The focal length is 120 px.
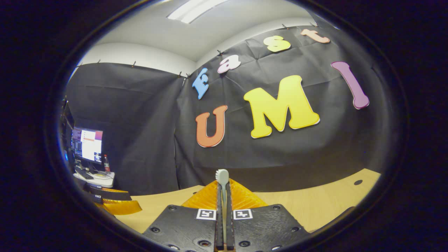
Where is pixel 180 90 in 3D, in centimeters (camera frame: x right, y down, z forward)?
(-57.7, -55.6, 128.6)

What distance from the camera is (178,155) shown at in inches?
39.00

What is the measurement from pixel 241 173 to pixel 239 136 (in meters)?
0.241

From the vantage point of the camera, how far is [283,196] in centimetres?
38.0

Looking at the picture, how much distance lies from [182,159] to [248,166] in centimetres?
65.2

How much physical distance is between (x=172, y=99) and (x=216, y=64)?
69.1 cm

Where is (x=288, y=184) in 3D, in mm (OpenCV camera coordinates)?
(292, 289, 404)

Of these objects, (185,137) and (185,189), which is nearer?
(185,189)

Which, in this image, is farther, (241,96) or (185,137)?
(185,137)

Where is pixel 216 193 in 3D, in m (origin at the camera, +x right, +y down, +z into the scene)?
(-0.010, 0.082, 0.107)

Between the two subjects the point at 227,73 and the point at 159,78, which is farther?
the point at 159,78

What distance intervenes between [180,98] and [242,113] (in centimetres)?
90.9

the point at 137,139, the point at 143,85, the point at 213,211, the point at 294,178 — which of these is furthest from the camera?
the point at 143,85

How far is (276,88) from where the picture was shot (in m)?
0.516

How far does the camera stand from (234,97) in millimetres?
711

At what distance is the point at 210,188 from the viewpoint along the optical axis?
0.119 metres

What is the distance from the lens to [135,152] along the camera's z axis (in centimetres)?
74.2

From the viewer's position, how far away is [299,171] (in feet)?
1.227

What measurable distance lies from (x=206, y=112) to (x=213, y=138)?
0.837 ft

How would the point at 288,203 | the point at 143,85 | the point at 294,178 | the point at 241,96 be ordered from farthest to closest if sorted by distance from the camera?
the point at 143,85 → the point at 241,96 → the point at 294,178 → the point at 288,203

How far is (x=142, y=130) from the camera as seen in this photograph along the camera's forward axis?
2.793 feet

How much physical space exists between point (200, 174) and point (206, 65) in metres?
1.254

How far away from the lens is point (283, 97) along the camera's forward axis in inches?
18.82
